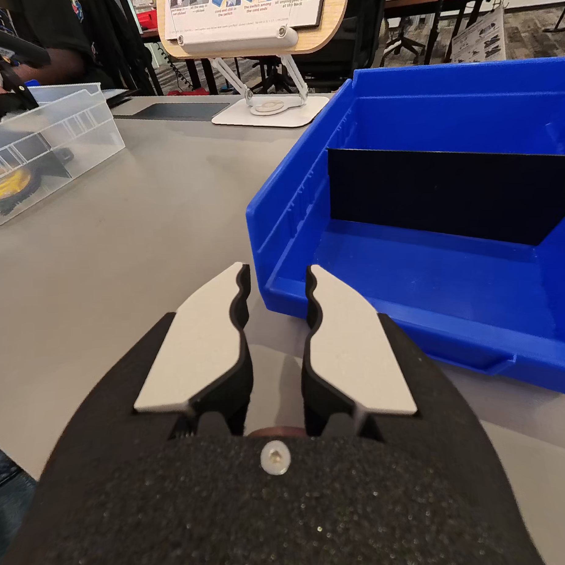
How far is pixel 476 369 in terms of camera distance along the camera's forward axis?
0.141 metres

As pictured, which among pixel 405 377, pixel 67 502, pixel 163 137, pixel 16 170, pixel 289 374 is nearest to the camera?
pixel 67 502

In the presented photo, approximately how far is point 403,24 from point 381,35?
2418mm

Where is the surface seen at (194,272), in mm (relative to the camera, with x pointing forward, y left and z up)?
(256, 91, 10)

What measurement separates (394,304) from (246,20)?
48.7cm

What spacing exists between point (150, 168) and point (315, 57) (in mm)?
1653

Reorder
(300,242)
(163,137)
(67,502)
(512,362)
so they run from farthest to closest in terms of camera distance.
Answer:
1. (163,137)
2. (300,242)
3. (512,362)
4. (67,502)

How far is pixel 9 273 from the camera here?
0.287 meters

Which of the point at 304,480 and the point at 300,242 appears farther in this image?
the point at 300,242

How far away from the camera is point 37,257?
0.987ft

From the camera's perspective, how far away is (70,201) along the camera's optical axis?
386 mm

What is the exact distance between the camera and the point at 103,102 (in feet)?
1.465

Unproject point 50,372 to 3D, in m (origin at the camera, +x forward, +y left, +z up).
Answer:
(0.199, 0.191, -0.075)

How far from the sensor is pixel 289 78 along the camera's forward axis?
5.344ft

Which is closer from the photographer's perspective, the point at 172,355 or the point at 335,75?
the point at 172,355

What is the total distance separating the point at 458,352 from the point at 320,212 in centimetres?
15.9

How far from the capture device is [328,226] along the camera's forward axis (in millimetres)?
272

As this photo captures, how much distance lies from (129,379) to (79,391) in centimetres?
17.5

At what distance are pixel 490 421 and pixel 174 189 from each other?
16.78 inches

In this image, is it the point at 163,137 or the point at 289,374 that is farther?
the point at 163,137

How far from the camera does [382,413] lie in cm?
6.1

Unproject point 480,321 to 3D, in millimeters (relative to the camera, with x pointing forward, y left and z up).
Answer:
(185, -147, -30)

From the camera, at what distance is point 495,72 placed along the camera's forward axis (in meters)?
0.251
